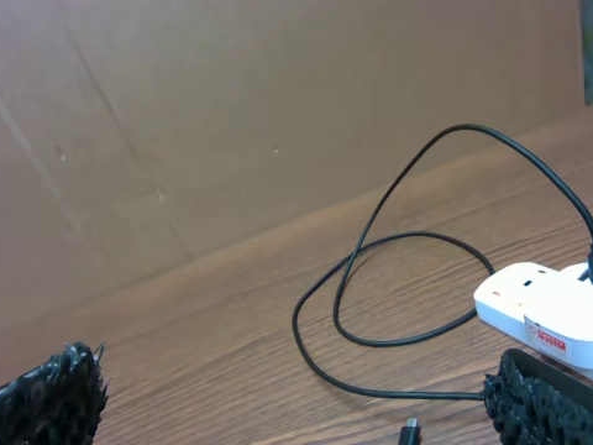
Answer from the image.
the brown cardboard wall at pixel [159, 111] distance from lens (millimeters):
575
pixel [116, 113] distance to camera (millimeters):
570
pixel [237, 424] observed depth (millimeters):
332
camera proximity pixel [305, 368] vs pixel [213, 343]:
pixel [305, 368]
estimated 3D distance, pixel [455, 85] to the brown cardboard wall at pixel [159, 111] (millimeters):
438
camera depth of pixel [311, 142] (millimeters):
611
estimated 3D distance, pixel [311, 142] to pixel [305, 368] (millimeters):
358
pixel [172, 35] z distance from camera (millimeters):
537
